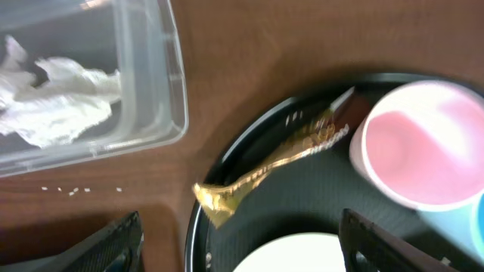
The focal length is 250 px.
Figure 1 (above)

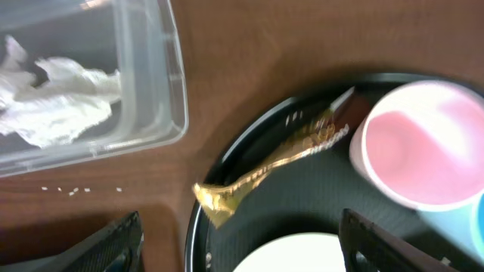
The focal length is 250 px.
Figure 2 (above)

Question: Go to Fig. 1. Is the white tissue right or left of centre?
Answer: Left.

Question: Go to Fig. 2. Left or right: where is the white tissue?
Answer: Left.

